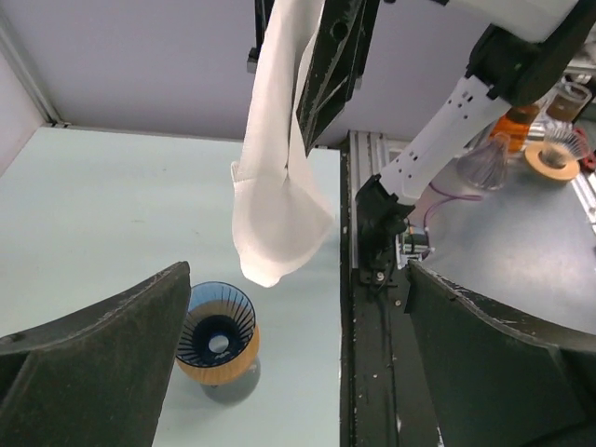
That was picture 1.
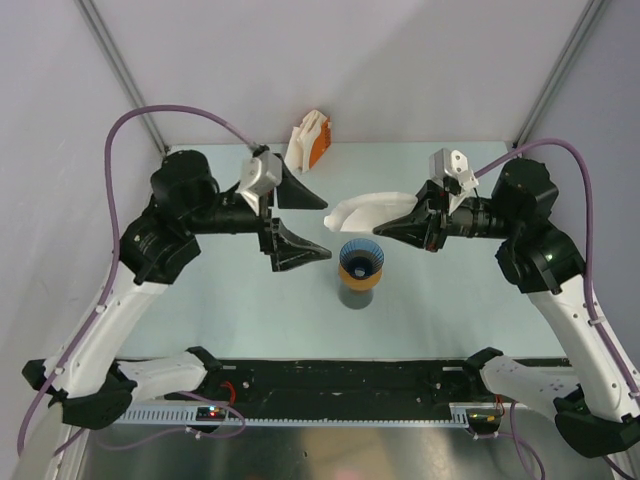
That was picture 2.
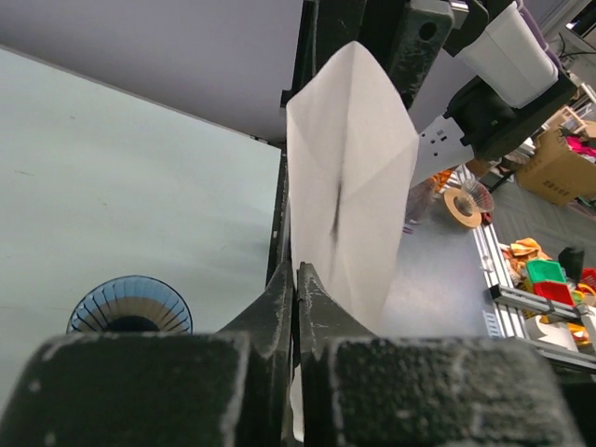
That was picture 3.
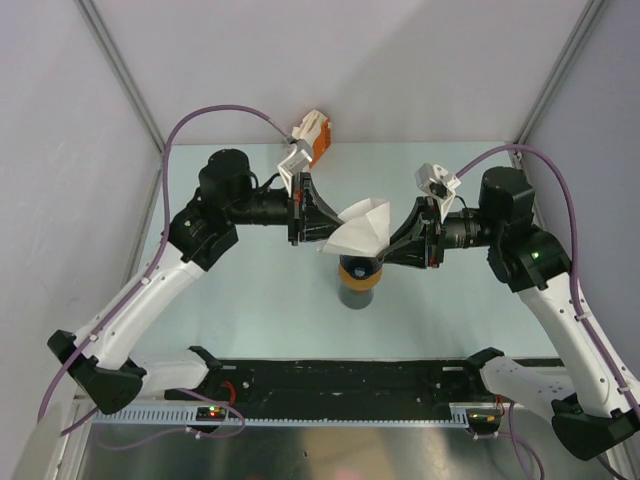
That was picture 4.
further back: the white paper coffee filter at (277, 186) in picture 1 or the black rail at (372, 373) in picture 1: the black rail
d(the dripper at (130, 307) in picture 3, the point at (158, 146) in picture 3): 40.1 cm
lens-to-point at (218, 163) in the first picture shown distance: 80.0 cm
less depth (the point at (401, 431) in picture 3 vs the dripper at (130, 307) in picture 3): the point at (401, 431) in picture 3
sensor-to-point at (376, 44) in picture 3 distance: 19.3 cm
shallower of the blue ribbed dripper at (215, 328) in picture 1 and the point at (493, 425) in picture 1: the point at (493, 425) in picture 1
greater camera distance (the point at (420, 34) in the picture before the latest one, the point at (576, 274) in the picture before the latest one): the point at (576, 274) in the picture before the latest one
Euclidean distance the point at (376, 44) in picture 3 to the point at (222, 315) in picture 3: 44.7 cm
